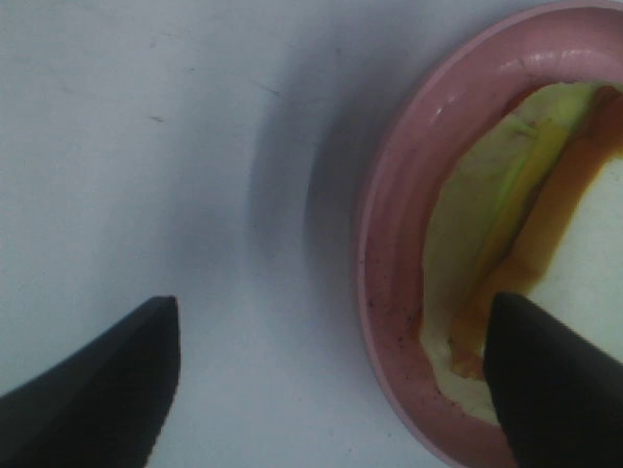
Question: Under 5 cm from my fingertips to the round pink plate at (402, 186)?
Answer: no

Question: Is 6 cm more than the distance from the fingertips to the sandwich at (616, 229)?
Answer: no

